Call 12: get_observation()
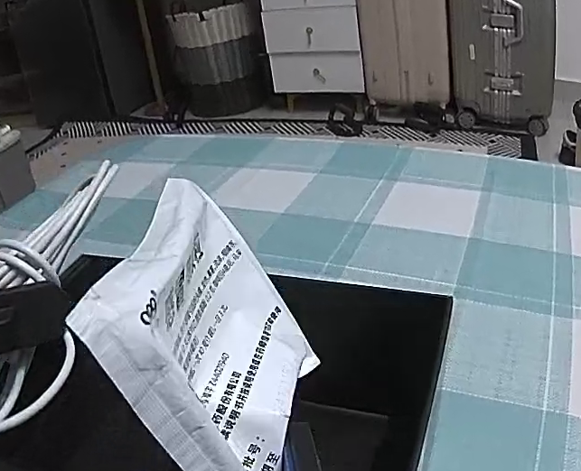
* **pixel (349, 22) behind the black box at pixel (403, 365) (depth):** 61.9in
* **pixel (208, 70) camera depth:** 83.9in
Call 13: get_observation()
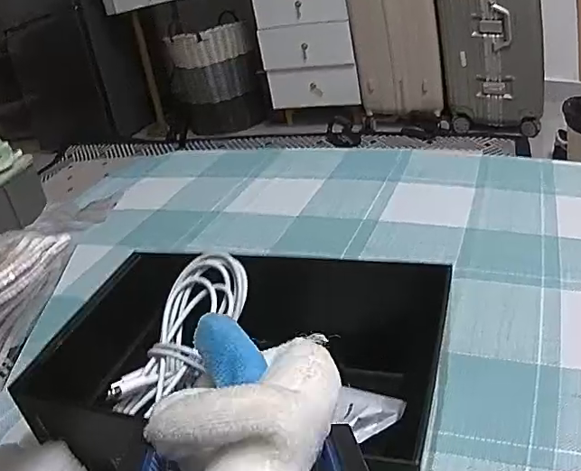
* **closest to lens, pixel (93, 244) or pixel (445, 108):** pixel (93, 244)
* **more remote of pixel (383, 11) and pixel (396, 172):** pixel (383, 11)
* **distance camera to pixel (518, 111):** 72.5in
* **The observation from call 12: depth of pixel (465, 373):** 11.0in
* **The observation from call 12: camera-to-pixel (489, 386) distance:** 10.6in
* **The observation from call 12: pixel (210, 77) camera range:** 84.4in
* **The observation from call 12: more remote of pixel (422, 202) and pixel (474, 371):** pixel (422, 202)
